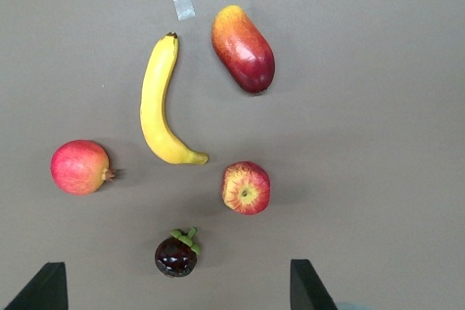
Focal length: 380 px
Before approaching the banana at <167, 147>, the arm must first move 0.042 meters to the left and 0.001 meters up.
Looking down the gripper's axis, the fingertips are behind the banana at <167, 147> by 0.367 meters.
The gap from the gripper tips to the apple at <246, 186> is around 0.344 meters.
